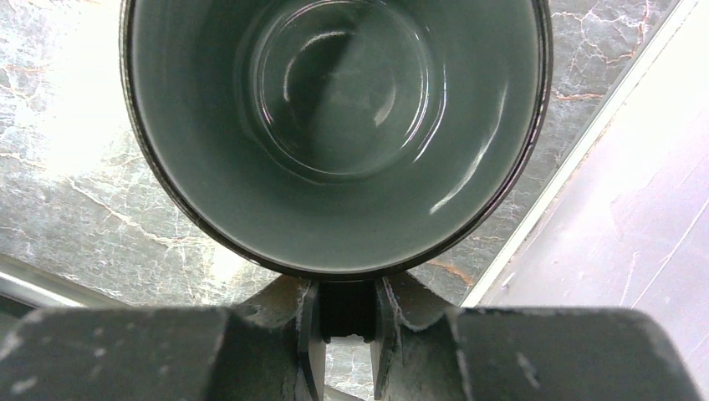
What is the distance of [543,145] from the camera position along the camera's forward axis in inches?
7.39

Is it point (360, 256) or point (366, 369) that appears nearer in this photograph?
point (360, 256)

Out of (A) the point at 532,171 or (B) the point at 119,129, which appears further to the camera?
(A) the point at 532,171

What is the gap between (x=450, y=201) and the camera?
0.318 ft

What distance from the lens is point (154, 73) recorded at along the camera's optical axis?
0.08 metres

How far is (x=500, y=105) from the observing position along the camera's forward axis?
9.4 cm

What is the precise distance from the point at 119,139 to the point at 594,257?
0.26 metres

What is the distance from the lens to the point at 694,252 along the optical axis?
0.22 m

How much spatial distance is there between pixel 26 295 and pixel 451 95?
22.2cm

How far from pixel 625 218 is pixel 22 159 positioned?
1.020 feet

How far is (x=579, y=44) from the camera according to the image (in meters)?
0.17

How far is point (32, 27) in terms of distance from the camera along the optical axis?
0.15 m

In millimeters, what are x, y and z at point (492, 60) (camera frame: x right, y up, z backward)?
(37, 38, -96)

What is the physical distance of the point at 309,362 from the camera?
2.90 inches

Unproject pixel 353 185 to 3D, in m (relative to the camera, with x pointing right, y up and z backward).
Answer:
(0.000, 0.006, -0.141)

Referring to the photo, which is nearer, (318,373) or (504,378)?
(504,378)

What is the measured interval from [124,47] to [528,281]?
0.712ft
